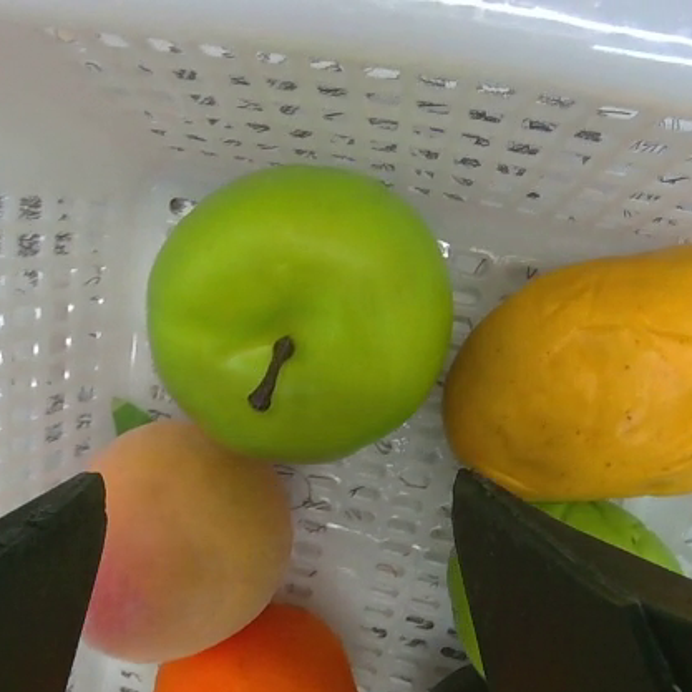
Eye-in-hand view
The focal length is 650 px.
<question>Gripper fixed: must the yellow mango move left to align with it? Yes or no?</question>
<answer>yes</answer>
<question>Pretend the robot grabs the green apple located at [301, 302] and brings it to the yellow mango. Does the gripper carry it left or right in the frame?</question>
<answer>right</answer>
